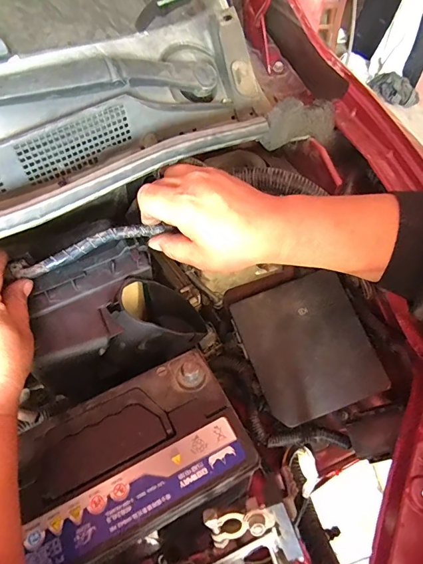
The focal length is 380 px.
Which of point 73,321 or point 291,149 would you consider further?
point 291,149

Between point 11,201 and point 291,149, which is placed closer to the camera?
point 11,201

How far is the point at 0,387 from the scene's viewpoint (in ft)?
0.914

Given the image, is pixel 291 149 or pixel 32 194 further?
pixel 291 149

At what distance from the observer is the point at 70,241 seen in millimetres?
436

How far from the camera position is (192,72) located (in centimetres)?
45.2

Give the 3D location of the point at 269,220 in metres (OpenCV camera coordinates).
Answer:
(0.051, -0.054, 0.338)

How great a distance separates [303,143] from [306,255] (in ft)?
0.680

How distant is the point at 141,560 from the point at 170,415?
237mm

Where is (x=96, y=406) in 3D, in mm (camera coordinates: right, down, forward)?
(-107, 115, 355)

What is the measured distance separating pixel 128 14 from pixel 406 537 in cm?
61.8

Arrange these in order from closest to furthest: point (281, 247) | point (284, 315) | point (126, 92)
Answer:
1. point (281, 247)
2. point (126, 92)
3. point (284, 315)

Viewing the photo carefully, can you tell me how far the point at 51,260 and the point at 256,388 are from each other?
0.277 m

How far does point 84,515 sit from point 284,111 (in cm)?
43.5

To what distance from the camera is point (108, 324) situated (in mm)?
387

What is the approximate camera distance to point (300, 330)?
0.480m

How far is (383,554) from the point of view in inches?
13.19

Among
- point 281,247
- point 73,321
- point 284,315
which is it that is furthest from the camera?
point 284,315

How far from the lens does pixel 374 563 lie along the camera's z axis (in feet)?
1.095

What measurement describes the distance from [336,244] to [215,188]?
11.7 cm

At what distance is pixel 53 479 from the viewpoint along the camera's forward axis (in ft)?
1.055

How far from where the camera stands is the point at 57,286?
390 millimetres

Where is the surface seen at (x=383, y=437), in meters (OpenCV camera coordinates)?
(0.198, 0.180, 0.441)
